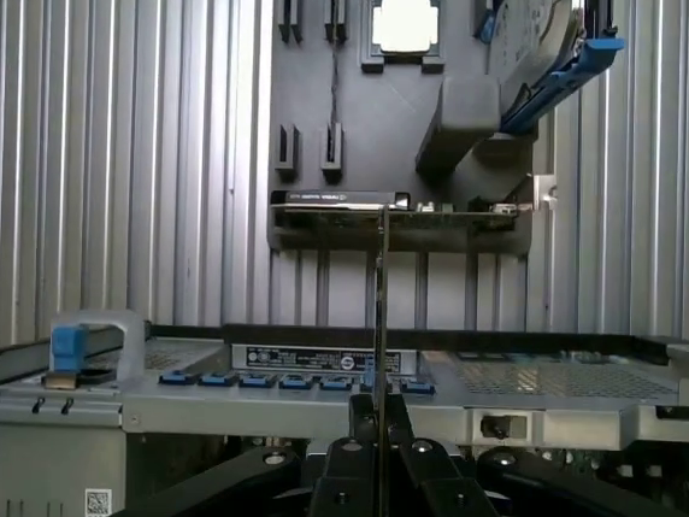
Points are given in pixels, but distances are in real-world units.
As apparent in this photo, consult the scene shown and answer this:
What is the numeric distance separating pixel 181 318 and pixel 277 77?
210mm

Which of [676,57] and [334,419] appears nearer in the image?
[334,419]

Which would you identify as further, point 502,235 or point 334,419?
point 502,235

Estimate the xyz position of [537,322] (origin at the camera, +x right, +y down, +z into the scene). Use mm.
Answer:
(153, 51, 374)

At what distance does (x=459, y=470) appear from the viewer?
10.0 cm

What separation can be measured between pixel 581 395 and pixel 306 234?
210mm

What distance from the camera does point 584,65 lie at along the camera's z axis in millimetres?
224

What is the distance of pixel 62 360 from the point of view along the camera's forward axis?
0.225 m

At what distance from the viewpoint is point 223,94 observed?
391mm

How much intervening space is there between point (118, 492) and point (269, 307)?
7.37 inches

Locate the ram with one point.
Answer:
(383, 329)

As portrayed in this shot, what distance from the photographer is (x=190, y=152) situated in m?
0.389

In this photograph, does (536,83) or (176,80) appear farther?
(176,80)

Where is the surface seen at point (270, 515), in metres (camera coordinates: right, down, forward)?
(-0.015, 0.053, 0.096)

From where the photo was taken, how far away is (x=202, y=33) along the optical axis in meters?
0.394

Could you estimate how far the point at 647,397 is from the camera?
236mm

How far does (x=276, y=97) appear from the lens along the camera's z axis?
1.246 feet
